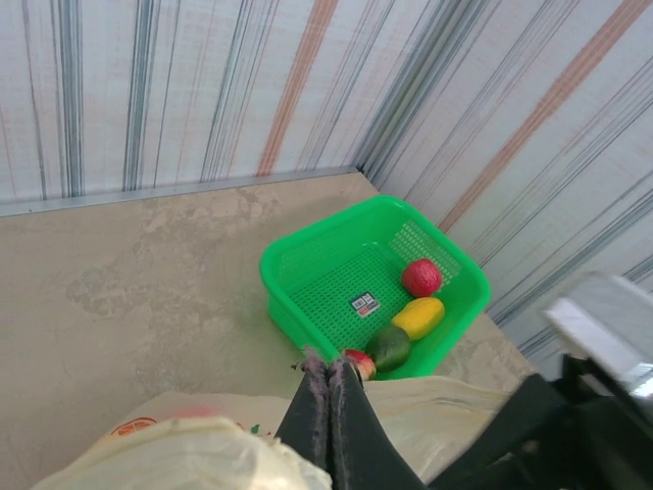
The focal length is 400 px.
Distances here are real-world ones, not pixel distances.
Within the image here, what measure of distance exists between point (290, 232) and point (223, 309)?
21.5cm

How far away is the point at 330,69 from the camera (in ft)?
2.377

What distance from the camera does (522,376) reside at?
0.710 metres

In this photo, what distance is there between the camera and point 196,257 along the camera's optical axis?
602 millimetres

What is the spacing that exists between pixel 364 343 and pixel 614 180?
19.24 inches

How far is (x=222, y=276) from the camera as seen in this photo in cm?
59.8

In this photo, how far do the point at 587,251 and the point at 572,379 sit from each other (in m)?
0.631

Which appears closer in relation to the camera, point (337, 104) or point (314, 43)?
point (314, 43)

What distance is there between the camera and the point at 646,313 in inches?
4.63

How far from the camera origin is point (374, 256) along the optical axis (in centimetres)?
76.1

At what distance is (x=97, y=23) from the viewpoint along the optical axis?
463 mm

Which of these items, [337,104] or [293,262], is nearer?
[293,262]

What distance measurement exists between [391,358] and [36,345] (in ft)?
1.422

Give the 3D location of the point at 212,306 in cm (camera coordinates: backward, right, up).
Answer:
(-55.6, -15.4, -9.0)

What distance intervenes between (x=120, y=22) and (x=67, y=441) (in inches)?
18.54

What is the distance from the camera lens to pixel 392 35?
745mm

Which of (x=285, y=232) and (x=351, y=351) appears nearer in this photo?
(x=351, y=351)

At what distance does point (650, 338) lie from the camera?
0.113 m

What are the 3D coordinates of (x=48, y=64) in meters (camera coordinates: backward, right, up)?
(-0.465, -0.324, 0.210)

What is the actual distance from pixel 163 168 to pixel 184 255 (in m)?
0.178

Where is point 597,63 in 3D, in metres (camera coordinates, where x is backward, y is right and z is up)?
(-0.631, 0.442, 0.287)

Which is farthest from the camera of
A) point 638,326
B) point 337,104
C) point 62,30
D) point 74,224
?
point 337,104

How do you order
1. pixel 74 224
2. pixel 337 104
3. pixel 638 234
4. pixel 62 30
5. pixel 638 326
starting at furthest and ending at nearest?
pixel 337 104
pixel 638 234
pixel 74 224
pixel 62 30
pixel 638 326
